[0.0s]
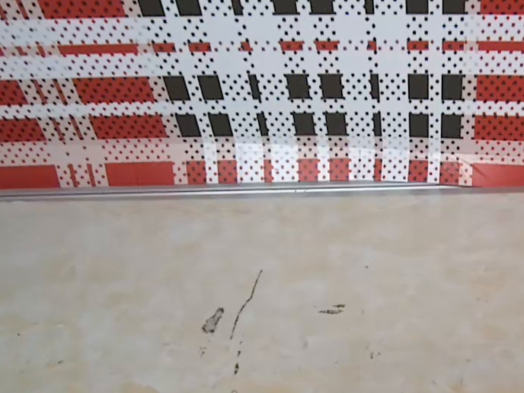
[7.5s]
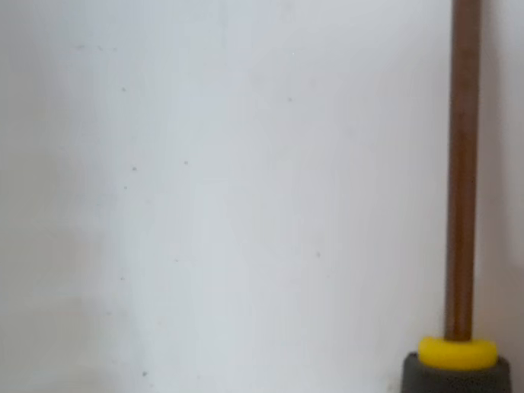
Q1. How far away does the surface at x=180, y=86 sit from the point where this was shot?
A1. 11.5 cm

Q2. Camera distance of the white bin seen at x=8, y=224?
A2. 11.5 cm

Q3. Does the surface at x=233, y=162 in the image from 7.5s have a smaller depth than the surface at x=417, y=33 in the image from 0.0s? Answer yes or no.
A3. yes

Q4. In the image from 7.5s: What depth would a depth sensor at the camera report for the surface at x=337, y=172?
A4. 9.8 cm

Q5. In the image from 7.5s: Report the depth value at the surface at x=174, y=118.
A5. 11.6 cm

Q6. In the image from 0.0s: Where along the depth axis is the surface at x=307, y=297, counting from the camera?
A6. 36.4 cm

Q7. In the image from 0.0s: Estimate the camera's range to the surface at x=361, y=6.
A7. 42.9 cm

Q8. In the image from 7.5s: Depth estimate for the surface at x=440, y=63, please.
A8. 8.7 cm

